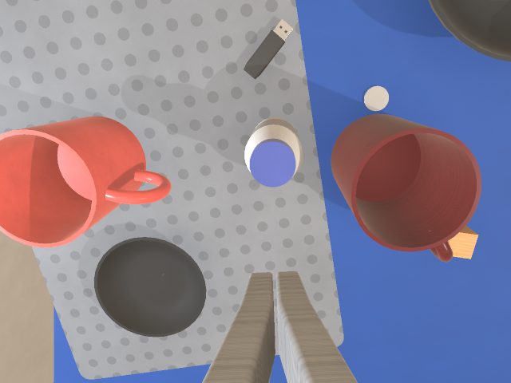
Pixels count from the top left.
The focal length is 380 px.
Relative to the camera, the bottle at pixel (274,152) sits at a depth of 24.2 centimeters.
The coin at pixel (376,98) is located 25.6 centimeters from the end effector's fingertips.
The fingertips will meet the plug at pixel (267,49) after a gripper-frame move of 0.1 centimeters to the left, 8.4 centimeters up and 23.2 centimeters forward.
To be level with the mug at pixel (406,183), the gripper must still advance 23.0 centimeters.
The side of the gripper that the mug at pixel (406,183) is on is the right.
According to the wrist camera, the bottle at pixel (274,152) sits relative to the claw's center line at 1.7 centimeters up.
